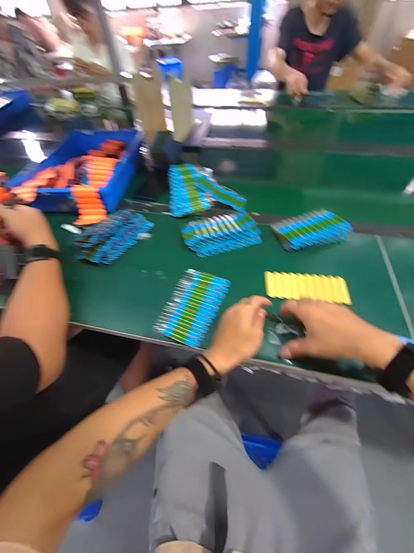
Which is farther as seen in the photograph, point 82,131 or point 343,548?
point 82,131

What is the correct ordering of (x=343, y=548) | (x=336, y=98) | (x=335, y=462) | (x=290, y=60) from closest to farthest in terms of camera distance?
(x=343, y=548) < (x=335, y=462) < (x=336, y=98) < (x=290, y=60)

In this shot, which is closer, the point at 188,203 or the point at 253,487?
the point at 253,487

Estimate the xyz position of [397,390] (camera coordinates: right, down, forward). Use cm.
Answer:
(21.9, 13.0, 25.0)

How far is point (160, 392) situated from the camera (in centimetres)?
27.2

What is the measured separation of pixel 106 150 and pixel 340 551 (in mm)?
1123

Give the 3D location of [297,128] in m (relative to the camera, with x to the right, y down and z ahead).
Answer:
(0.618, -1.007, 1.487)

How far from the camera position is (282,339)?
37.2 centimetres

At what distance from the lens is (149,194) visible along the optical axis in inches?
32.04

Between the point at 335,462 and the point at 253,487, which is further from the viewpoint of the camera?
the point at 335,462

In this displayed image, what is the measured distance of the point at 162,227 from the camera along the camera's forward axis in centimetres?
57.8

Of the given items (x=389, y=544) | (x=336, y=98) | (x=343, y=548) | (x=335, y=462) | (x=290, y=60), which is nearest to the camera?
(x=343, y=548)

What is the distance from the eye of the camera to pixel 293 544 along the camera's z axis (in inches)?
13.70

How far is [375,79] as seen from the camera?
1329 millimetres

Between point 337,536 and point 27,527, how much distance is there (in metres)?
0.461

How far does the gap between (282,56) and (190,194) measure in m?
1.354

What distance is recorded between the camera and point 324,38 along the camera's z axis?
136.8 centimetres

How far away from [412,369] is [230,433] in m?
0.412

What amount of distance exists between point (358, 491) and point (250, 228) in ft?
1.968

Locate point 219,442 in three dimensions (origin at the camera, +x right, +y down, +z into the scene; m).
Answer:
(0.027, 0.370, 0.486)

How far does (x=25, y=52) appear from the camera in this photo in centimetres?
173.8

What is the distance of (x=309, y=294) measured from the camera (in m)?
0.430

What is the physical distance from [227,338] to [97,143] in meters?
0.911
